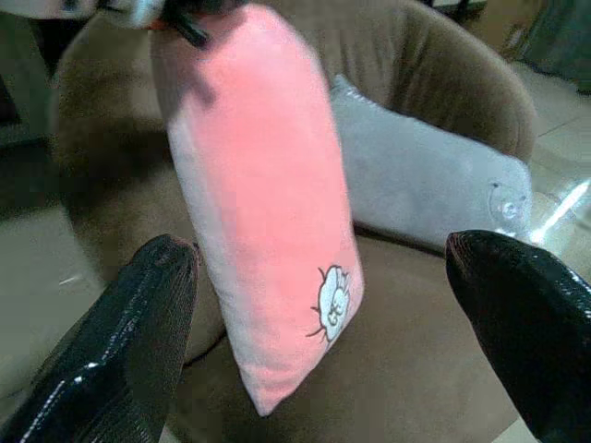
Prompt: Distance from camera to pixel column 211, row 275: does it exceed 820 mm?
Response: no

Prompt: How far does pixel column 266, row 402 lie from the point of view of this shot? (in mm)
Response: About 414 mm.

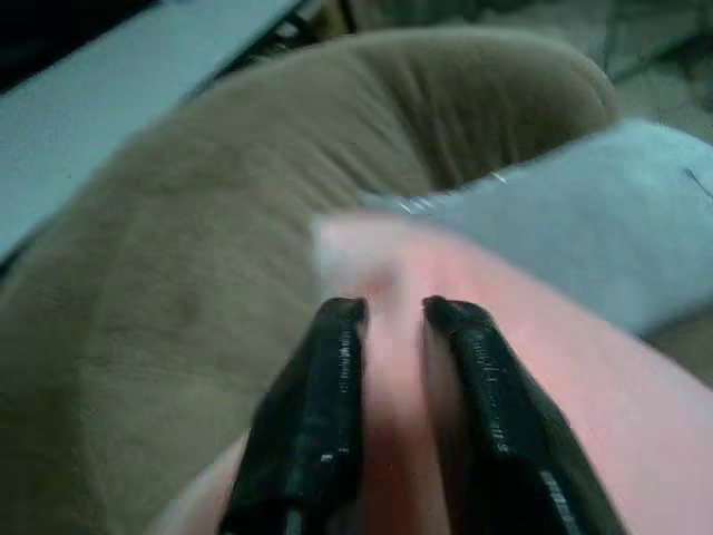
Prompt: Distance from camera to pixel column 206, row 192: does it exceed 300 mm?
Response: yes

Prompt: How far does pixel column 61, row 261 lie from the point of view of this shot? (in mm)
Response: About 354 mm.

